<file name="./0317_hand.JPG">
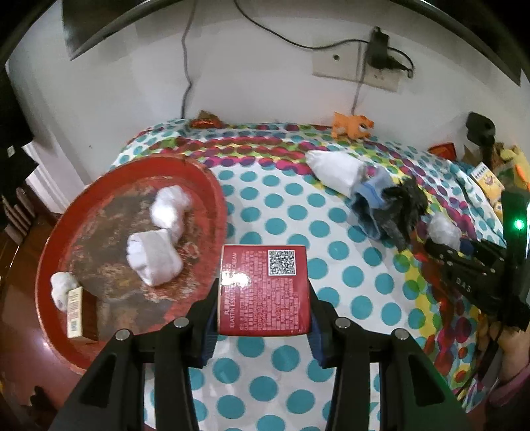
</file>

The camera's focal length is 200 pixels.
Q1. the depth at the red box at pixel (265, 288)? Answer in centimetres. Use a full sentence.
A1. The camera is separated from the red box at pixel (265, 288) by 9.0 cm.

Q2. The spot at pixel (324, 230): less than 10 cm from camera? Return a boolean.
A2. false

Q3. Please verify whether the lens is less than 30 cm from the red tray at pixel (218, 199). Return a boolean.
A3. true

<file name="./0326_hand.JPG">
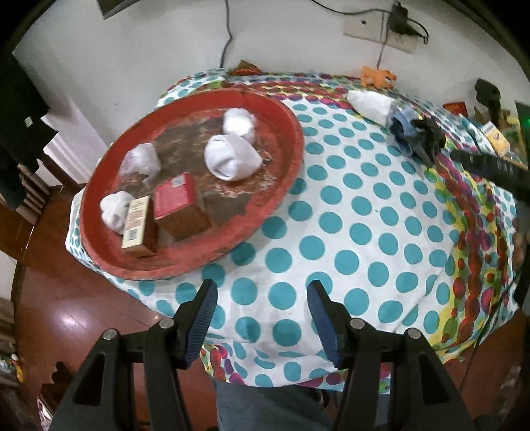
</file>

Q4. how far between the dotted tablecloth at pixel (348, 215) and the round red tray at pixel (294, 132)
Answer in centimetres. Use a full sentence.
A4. From the dotted tablecloth at pixel (348, 215) to the round red tray at pixel (294, 132) it is 10.9 cm.

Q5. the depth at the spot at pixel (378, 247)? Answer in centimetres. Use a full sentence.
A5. The depth of the spot at pixel (378, 247) is 17.8 cm.

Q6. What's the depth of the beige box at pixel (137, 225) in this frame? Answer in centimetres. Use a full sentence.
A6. The z-distance from the camera to the beige box at pixel (137, 225) is 18.5 cm.

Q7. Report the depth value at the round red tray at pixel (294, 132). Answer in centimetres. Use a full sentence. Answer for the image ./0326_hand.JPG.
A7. Judging by eye, the round red tray at pixel (294, 132) is 20.9 cm from the camera.

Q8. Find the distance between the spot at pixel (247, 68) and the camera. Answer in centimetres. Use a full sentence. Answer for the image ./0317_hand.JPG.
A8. Judging by eye, the spot at pixel (247, 68) is 30.1 cm from the camera.

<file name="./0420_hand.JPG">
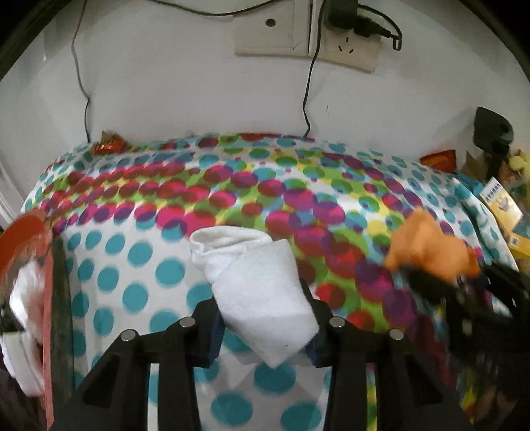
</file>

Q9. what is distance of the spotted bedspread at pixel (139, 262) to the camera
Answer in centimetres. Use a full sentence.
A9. The depth at the spotted bedspread at pixel (139, 262) is 14.1 cm.

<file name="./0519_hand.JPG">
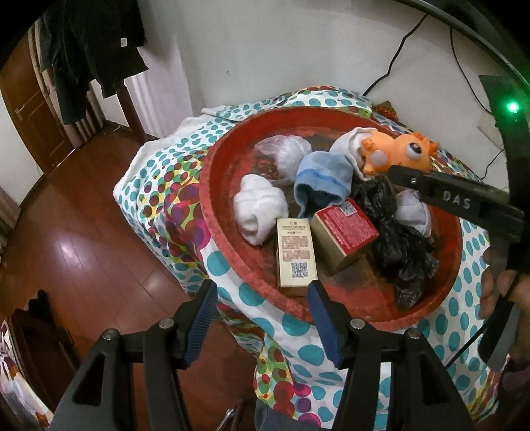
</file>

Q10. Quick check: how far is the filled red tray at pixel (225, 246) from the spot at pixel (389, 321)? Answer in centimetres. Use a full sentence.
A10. The straight-line distance between the filled red tray at pixel (225, 246) and the spot at pixel (389, 321) is 13.8 cm.

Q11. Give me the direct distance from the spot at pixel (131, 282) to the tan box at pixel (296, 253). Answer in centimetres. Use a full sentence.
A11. The Euclidean distance from the spot at pixel (131, 282) to the tan box at pixel (296, 253) measures 90.0 cm.

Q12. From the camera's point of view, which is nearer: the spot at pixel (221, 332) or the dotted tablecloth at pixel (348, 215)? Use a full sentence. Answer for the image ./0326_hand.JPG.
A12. Between the spot at pixel (221, 332) and the dotted tablecloth at pixel (348, 215), the one that comes first in depth is the spot at pixel (221, 332).

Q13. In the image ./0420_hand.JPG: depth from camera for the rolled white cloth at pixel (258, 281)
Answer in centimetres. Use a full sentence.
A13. Looking through the camera, the rolled white cloth at pixel (258, 281) is about 8.9 cm away.

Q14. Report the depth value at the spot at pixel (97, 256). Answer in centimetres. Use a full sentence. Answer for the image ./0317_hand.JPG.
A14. Measured from the camera, the spot at pixel (97, 256) is 21.8 cm away.

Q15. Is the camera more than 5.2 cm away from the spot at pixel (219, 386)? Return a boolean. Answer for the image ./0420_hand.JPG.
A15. true

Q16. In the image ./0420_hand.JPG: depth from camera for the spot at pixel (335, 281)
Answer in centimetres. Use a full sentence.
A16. From the lens, the spot at pixel (335, 281) is about 13.6 cm away.

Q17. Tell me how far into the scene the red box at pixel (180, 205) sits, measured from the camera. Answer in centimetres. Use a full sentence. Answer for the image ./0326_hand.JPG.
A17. Seen from the camera, the red box at pixel (180, 205) lies at a depth of 17.0 cm.

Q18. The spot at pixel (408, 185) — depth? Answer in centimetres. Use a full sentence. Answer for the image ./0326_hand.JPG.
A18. The distance between the camera and the spot at pixel (408, 185) comes out to 20.6 cm.

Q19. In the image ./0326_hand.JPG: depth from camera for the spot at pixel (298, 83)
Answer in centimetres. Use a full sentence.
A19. The range from the camera to the spot at pixel (298, 83) is 34.0 cm.

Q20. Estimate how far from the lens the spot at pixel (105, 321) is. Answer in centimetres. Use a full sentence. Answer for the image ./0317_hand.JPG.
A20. The image puts the spot at pixel (105, 321) at a depth of 16.5 cm.

